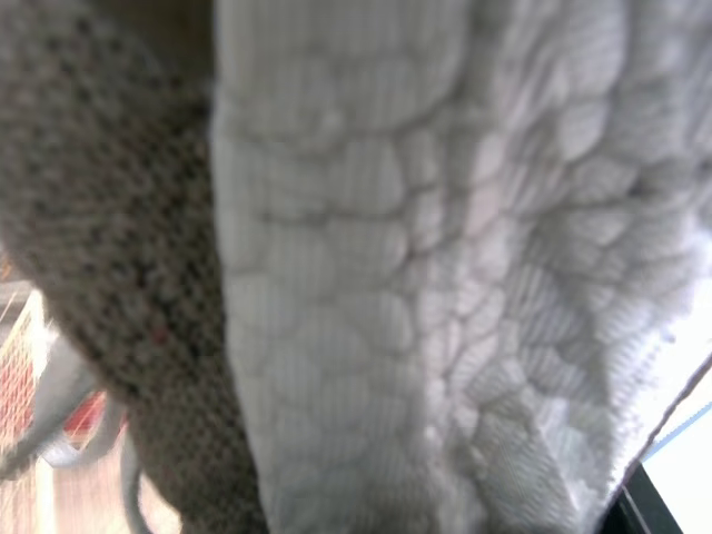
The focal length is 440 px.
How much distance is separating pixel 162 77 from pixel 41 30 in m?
0.025

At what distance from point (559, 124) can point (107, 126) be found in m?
0.106

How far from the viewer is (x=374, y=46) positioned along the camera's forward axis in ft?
0.279

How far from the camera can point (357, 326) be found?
0.356 ft

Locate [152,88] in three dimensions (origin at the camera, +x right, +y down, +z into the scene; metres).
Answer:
(-0.045, -0.041, 0.097)

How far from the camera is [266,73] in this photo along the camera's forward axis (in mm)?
86

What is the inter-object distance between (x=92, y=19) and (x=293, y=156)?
51 millimetres

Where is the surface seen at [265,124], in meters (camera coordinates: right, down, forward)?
(-0.019, -0.030, 0.090)

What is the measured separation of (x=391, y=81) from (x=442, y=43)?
0.042 ft

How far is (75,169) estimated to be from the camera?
10.1cm

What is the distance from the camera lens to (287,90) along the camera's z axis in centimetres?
8.8

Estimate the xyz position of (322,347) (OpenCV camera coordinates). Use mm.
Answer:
(-8, 19, 109)

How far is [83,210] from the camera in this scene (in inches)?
4.12

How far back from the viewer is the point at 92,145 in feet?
0.328

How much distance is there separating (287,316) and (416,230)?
1.47 inches

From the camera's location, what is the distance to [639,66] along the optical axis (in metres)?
0.100

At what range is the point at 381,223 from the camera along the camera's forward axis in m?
0.099
